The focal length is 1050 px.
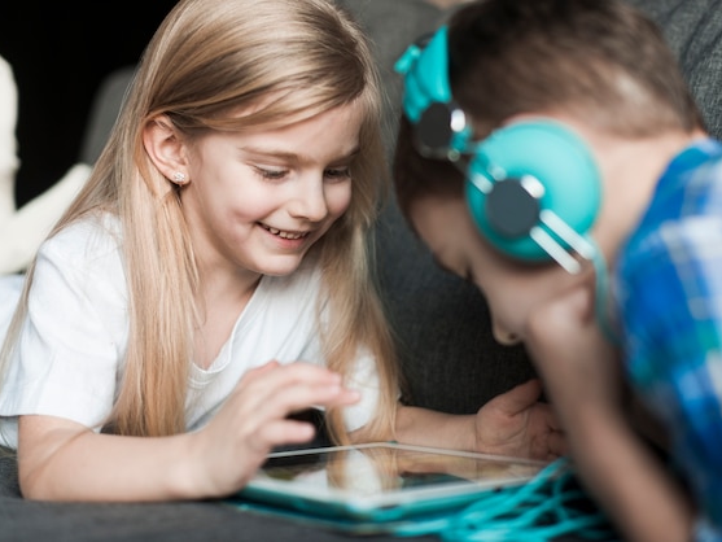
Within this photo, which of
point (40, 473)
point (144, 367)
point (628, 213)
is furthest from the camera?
point (144, 367)

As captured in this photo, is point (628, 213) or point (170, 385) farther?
point (170, 385)

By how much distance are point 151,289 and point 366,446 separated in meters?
0.31

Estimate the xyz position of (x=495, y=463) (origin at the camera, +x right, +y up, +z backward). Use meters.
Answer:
(0.13, -0.19, -1.02)

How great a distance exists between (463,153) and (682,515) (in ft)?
1.02

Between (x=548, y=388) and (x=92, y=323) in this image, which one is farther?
(x=92, y=323)

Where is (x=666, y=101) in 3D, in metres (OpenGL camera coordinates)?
(0.23, 0.13, -0.79)

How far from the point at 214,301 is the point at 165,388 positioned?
0.17 metres

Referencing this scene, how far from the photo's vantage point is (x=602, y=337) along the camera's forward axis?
75 cm

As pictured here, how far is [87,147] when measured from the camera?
2070 millimetres

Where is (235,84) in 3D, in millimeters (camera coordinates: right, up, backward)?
(-139, 206, -1163)

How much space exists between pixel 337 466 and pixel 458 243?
26 centimetres

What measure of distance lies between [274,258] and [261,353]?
192 millimetres

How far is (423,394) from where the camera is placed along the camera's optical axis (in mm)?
1378

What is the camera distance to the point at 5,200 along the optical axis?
1734 millimetres

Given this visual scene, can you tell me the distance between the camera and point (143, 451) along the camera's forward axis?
3.12ft

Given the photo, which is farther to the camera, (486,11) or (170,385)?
(170,385)

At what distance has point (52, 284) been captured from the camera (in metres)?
1.16

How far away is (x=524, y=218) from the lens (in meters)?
0.75

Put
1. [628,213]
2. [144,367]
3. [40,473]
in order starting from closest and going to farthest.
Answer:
1. [628,213]
2. [40,473]
3. [144,367]

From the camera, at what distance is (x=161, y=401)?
1.21 meters

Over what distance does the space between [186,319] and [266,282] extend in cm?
18

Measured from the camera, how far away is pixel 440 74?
82 centimetres
